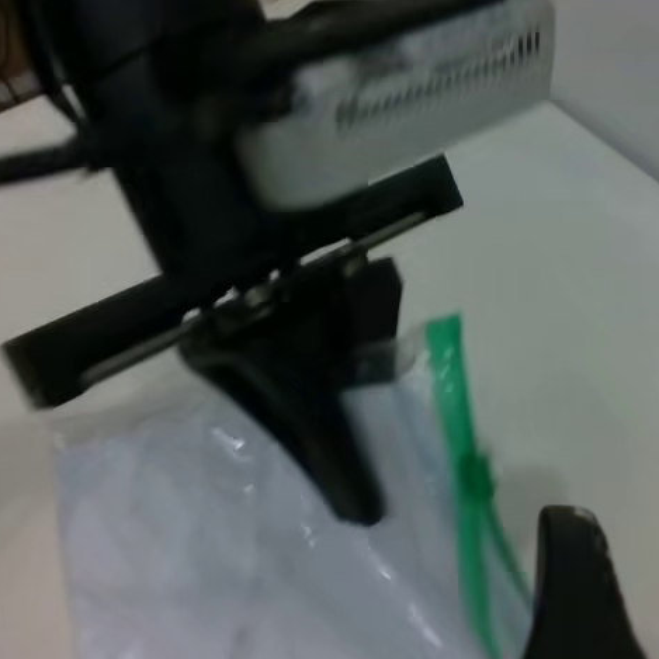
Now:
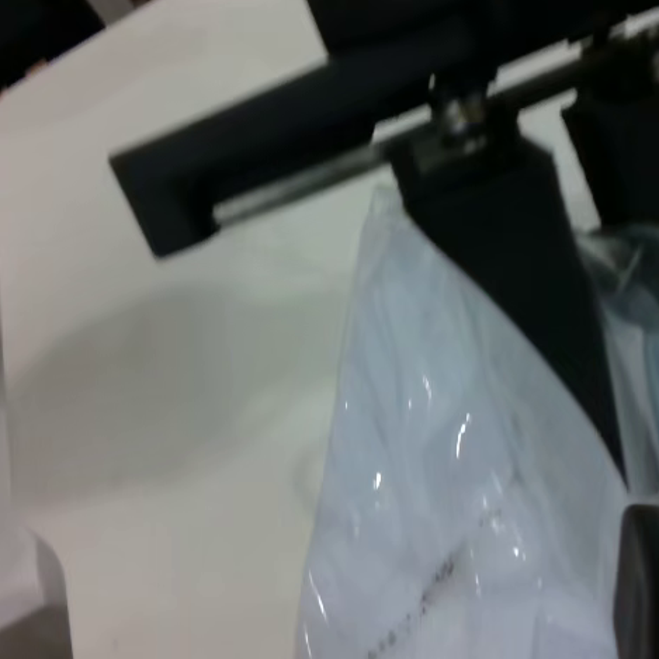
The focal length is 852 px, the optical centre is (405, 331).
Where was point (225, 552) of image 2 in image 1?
out of view
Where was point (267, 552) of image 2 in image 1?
out of view
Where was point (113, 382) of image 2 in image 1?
out of view
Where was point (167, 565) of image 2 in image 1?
out of view
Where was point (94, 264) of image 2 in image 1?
out of view
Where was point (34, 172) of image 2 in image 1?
out of view
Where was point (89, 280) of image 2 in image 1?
out of view
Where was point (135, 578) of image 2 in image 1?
out of view
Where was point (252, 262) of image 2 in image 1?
out of view
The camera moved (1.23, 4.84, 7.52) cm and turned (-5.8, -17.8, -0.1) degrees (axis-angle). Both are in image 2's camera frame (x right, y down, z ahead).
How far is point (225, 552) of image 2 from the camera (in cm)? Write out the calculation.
Match in image 1: out of view, so can't triangulate
Depth by eye ≈ 36.6 cm
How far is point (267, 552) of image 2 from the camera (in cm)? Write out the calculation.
Match in image 1: out of view, so can't triangulate
Depth by eye ≈ 35.7 cm
